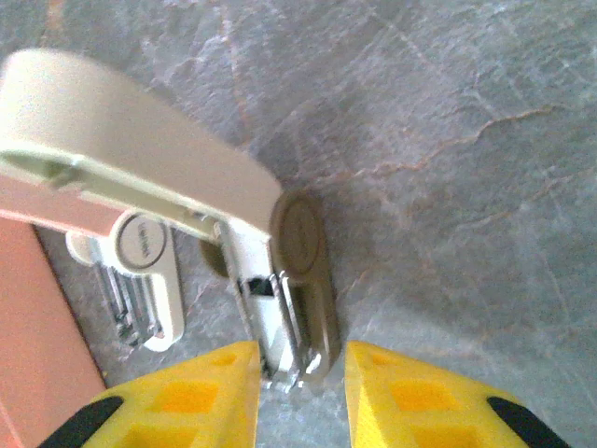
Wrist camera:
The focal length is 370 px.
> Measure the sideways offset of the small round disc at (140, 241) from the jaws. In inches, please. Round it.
From here, 2 in left.
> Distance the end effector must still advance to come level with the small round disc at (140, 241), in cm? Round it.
4 cm from the fingertips.
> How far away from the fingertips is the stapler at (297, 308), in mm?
16 mm in a straight line.
